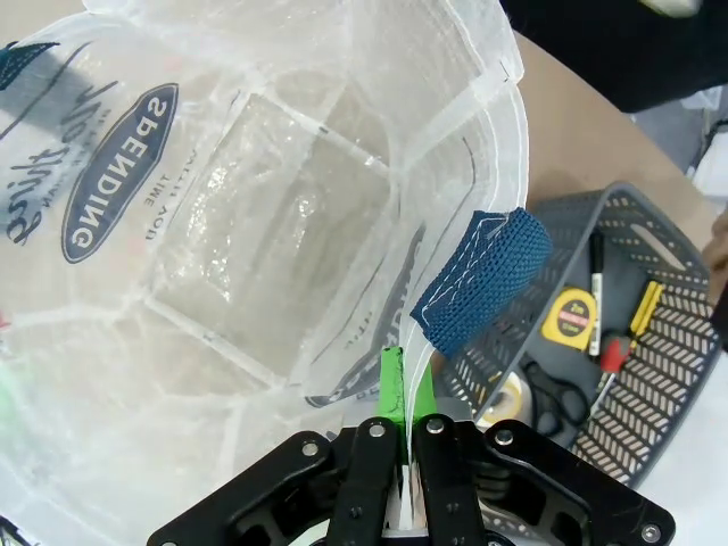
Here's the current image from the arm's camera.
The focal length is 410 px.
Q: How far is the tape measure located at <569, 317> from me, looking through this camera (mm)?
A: Roughly 371 mm.
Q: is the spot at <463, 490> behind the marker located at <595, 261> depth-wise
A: nope
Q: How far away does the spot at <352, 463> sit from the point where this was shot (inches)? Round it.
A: The depth is 4 in.
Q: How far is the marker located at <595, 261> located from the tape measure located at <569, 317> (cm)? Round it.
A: roughly 6 cm
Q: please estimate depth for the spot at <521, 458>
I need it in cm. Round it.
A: Looks like 9 cm.
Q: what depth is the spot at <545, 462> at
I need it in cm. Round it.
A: Approximately 9 cm.
